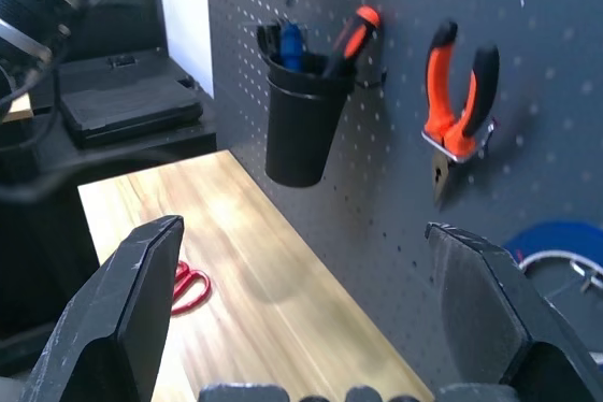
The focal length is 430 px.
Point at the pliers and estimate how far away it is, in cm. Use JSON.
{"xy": [450, 134], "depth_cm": 30.5}
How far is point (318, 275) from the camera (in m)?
0.60
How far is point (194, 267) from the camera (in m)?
0.61
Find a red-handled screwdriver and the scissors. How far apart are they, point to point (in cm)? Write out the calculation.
Red-handled screwdriver: at (359, 28), depth ≈ 37.4 cm
Scissors: at (185, 277), depth ≈ 58.5 cm
Offset across the image ≈ 31.8 cm
Depth offset = 58.5 - 37.4 = 21.1 cm
Distance = √(offset across the image² + depth offset²) = √(31.8² + 21.1²) = 38.2 cm
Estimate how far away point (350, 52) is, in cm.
38.1
